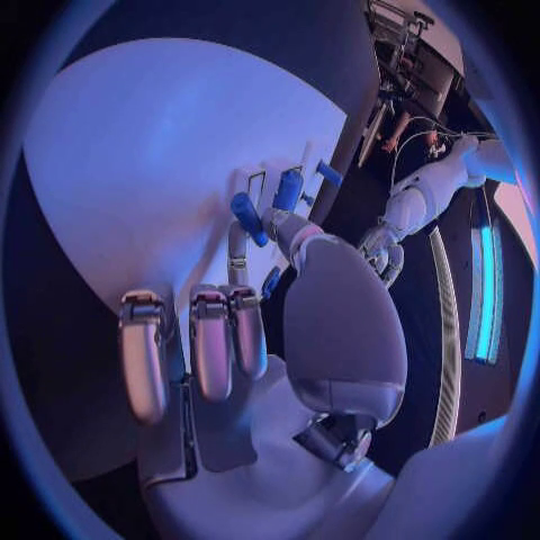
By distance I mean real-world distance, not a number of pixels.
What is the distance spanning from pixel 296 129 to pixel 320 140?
0.263 ft

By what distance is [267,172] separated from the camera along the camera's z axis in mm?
112

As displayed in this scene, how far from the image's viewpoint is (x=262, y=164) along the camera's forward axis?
0.12m

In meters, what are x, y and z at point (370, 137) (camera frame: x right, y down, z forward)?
(1.051, -1.064, 1.077)

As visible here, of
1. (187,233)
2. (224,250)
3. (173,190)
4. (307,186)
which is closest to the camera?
(173,190)

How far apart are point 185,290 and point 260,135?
0.12m

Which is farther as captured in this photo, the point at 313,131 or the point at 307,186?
the point at 307,186

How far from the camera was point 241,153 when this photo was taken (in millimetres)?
97

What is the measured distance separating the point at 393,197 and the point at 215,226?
45.4 cm

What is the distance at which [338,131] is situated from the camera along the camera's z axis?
21.9cm

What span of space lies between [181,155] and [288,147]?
0.371 feet

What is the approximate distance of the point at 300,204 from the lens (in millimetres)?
246

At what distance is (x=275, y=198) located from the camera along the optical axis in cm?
13.8

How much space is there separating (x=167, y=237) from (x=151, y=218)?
0.055 ft

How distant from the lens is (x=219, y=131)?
7.4 centimetres

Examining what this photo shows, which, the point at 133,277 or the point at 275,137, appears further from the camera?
the point at 275,137

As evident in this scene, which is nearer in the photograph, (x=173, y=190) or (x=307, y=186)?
(x=173, y=190)

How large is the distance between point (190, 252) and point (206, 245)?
0.051 ft

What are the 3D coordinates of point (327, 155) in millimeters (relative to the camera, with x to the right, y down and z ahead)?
(118, -174, 243)

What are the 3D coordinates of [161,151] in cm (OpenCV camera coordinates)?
(-5.1, -4.7, 5.5)

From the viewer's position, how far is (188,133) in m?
0.06

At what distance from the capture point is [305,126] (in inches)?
5.40

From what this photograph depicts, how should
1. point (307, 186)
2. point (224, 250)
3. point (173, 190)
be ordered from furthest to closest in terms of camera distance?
point (307, 186) → point (224, 250) → point (173, 190)
